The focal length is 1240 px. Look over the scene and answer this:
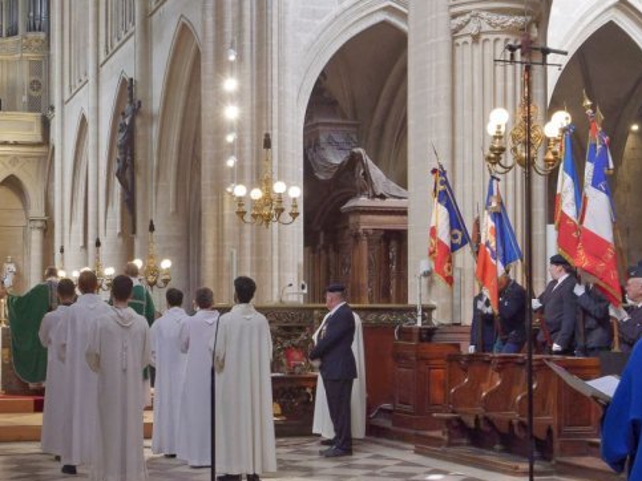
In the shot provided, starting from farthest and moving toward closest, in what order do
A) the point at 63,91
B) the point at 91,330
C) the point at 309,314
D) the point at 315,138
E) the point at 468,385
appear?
1. the point at 63,91
2. the point at 315,138
3. the point at 309,314
4. the point at 468,385
5. the point at 91,330

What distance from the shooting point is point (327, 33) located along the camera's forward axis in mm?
21069

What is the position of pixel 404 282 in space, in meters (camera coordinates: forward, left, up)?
(22.49, -1.47, -0.75)

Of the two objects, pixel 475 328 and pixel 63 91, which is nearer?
pixel 475 328

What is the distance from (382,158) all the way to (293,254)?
5.53m

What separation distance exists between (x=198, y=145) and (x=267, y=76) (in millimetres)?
5877

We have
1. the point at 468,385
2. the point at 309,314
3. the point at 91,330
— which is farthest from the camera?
the point at 309,314

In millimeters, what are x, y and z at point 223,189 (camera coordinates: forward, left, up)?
(21148, 1662, 876)

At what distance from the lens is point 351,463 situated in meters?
10.7

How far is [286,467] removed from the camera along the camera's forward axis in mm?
10456

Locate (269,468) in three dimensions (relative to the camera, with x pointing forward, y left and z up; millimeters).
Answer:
(9708, 409, -1781)

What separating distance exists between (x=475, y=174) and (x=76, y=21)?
22.2 meters

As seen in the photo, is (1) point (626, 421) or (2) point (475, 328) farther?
(2) point (475, 328)

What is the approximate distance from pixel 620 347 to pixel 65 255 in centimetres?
2587

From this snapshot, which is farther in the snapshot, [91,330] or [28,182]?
[28,182]

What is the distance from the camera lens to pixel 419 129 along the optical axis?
1563cm

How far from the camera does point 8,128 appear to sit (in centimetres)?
3801

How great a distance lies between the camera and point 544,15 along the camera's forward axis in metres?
16.3

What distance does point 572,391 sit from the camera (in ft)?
32.1

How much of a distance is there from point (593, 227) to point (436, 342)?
11.5 ft

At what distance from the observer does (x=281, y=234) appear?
66.9 ft

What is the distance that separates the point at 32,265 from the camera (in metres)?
38.5

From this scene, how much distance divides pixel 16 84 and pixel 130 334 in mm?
32337
